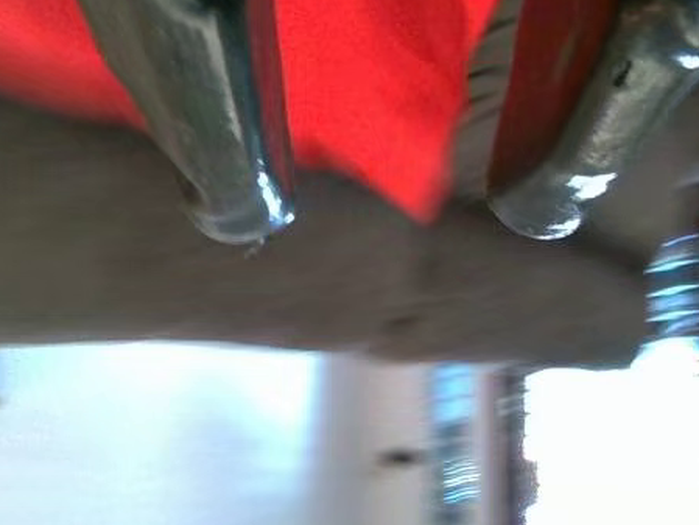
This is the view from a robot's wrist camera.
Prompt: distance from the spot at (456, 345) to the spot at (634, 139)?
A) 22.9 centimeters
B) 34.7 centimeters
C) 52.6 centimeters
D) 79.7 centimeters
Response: D

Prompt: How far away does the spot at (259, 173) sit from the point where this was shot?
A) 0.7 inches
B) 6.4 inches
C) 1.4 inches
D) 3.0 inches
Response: D

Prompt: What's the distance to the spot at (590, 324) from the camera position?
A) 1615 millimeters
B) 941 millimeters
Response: B

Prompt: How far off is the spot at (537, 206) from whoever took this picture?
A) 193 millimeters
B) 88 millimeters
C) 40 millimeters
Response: B

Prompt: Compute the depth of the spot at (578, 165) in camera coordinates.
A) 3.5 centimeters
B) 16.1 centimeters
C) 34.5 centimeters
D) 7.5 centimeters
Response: D

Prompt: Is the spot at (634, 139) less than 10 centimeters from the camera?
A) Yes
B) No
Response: A

